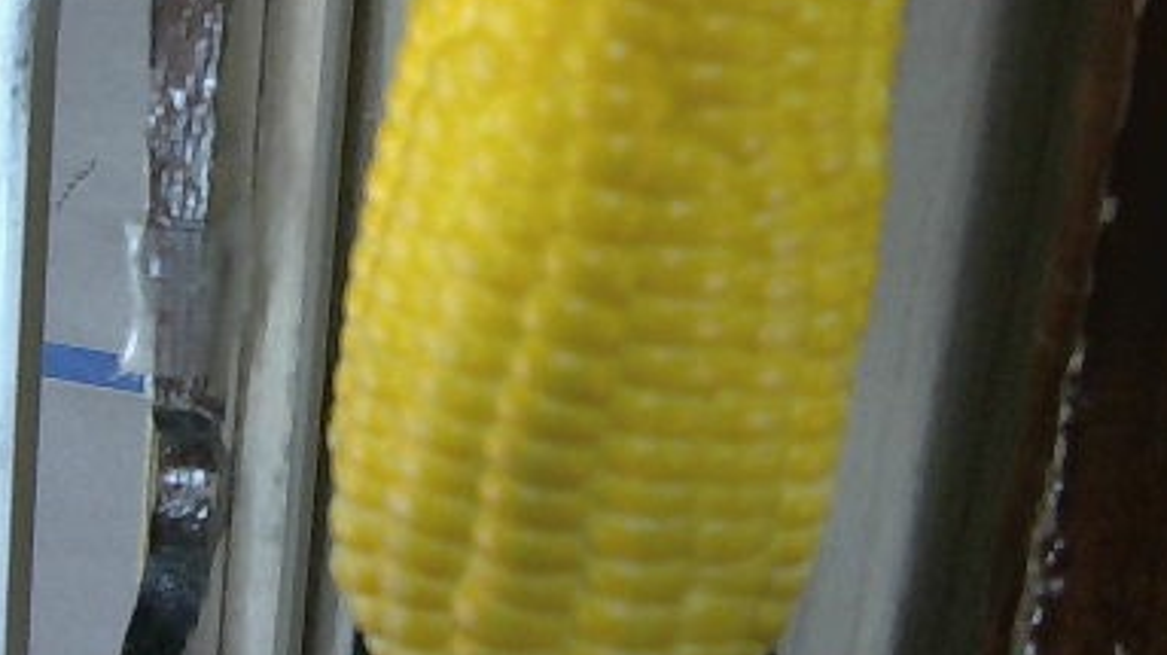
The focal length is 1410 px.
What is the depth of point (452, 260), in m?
0.122
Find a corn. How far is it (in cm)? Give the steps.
Pixel: (617, 266)
Endpoints: (390, 92), (879, 194)
Size in the image = √((879 - 390)² + (194 - 92)²) = 500 px
Real size ≈ 4.4 cm
Distance from the camera = focal length · real size / size in the image = 1410 · 4.4 / 500 = 12.4 cm
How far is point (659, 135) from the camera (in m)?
0.117
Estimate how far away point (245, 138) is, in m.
0.173
